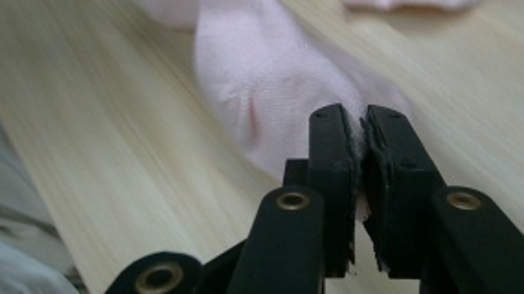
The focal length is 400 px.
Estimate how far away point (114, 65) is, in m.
0.197
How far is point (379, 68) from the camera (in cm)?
16.8
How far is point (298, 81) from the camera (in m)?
0.103
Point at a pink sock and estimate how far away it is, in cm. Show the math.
Location: (243, 59)
Endpoints: (206, 100), (281, 5)
Apparent size = √((281 - 206)² + (100 - 5)²) = 121 px
True size ≈ 3.6 cm
Distance from the camera = focal length × true size / apparent size = 400 × 3.6 / 121 = 11.9 cm
